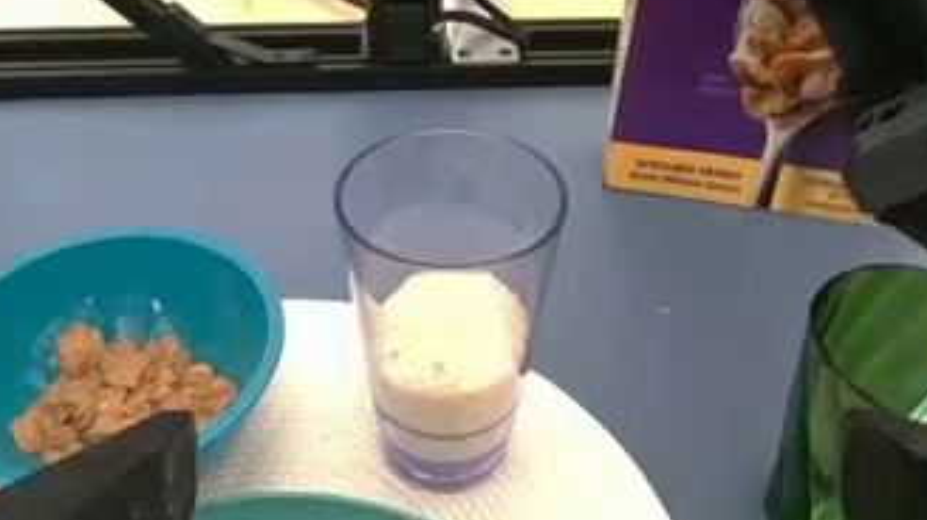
- Along the approach direction, how far must the gripper still advance to reach the green cup in inches?
= 9.3
- Looking at the image, does the green cup sit to the right of the end effector?
= yes
